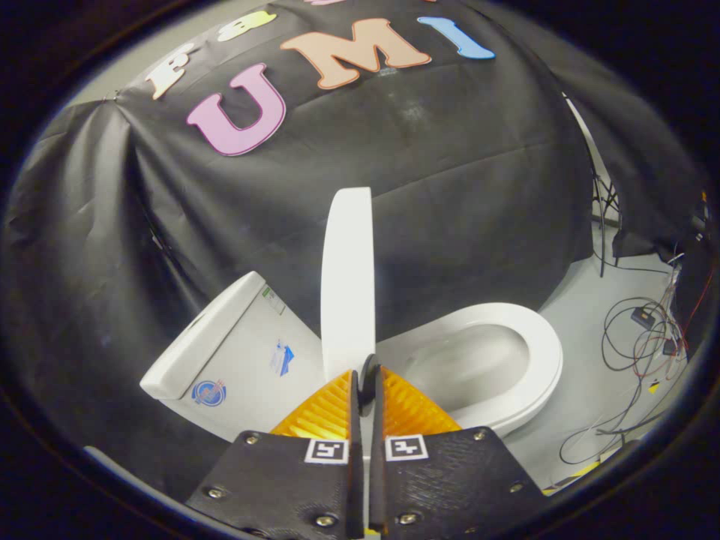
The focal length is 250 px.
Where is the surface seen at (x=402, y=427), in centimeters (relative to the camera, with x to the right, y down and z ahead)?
(1.7, 7.1, 7.8)

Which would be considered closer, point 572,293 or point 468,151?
point 468,151

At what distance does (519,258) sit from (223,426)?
0.893 m

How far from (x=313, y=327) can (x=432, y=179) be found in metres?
0.665

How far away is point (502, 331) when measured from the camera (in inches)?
16.39

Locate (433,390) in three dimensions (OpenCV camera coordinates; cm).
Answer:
(16.0, 29.9, 45.8)

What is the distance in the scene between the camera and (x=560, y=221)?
627 mm

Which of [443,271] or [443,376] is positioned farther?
[443,271]

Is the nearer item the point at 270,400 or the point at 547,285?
the point at 270,400

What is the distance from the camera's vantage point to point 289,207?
2.160 feet

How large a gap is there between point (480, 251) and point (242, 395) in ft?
2.391

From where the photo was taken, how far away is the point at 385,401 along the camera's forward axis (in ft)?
0.321

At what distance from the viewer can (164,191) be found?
1.822 feet

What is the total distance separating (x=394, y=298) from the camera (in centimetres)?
77.1

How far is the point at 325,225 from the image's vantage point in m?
0.678

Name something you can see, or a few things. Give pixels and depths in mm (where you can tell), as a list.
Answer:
- toilet lid (348, 285)
- toilet seat (538, 352): 310 mm
- pale grey floor (575, 315)
- bowl (472, 360): 456 mm
- white tank (238, 360): 304 mm

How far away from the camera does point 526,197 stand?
0.605m

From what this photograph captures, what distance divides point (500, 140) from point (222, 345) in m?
0.858
